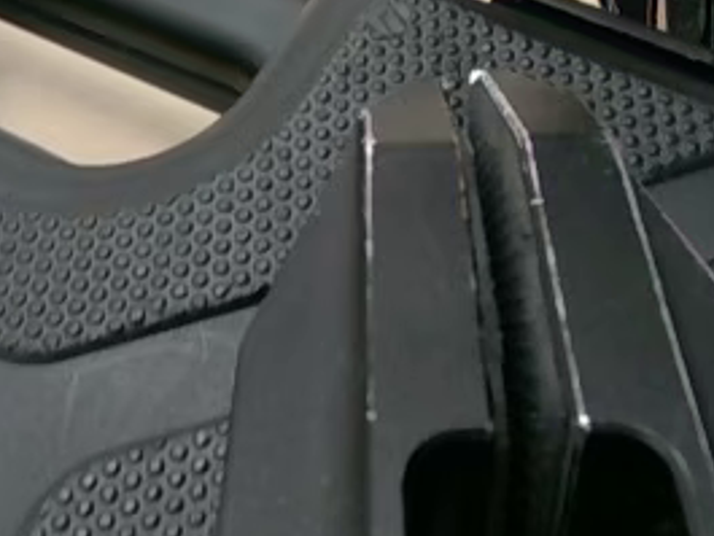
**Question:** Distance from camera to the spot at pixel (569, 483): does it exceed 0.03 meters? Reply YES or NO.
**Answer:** YES

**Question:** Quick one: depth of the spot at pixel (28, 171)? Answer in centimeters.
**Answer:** Approximately 11.7 centimeters

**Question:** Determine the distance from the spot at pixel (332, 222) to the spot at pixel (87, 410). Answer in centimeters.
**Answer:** Approximately 3.7 centimeters

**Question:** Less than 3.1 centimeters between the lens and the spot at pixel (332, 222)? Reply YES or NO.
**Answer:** NO

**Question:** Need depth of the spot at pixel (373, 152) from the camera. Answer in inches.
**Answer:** Approximately 3.0 inches

